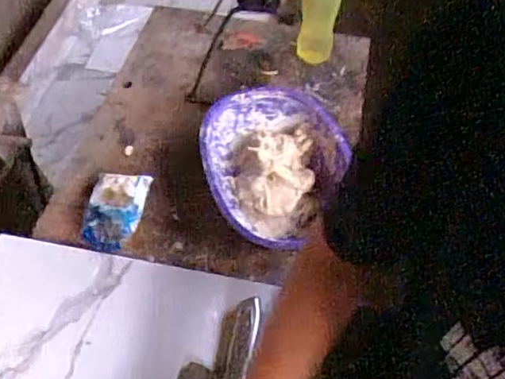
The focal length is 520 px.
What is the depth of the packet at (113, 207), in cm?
80.0
